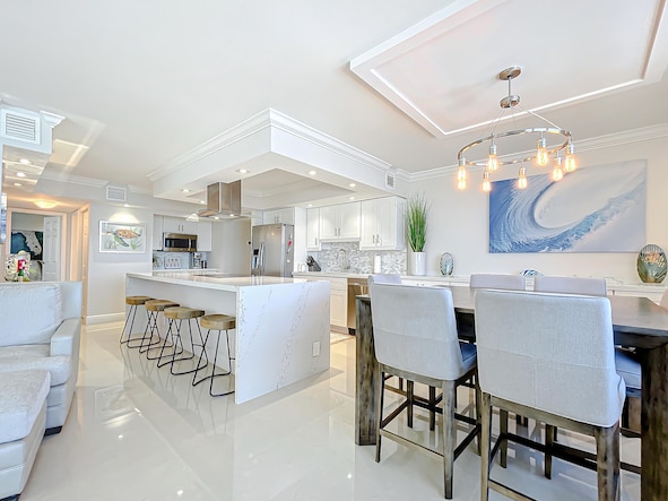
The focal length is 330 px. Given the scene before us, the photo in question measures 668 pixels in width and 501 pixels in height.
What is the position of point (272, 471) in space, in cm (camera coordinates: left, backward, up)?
(34, -181, -123)

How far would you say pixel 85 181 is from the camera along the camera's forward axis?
17.8 feet

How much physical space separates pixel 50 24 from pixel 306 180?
12.7 ft

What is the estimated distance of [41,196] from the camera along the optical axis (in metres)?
5.33

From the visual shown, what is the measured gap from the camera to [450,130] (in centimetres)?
346

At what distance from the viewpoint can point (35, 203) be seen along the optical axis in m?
5.88

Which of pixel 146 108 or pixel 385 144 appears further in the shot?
pixel 385 144

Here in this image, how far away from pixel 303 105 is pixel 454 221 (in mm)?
2956

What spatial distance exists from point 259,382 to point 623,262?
4.03 meters

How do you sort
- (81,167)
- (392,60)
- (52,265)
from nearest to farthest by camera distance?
1. (392,60)
2. (81,167)
3. (52,265)

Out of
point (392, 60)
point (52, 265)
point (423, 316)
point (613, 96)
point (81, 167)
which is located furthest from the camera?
point (52, 265)

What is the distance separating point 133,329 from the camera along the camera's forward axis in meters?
4.87

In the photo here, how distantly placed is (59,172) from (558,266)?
23.4ft

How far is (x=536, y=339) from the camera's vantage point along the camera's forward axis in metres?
1.35

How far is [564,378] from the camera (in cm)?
131

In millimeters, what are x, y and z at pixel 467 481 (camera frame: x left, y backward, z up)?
(-722, -1787, -1254)

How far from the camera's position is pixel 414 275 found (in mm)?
4964

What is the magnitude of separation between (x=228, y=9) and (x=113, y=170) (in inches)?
160

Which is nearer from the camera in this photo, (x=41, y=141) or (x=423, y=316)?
(x=423, y=316)

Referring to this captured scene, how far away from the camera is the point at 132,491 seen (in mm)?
1613

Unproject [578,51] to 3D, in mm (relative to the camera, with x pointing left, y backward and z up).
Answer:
(-1582, -2179, 1290)

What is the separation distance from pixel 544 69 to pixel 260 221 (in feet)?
18.3

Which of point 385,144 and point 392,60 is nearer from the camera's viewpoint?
point 392,60
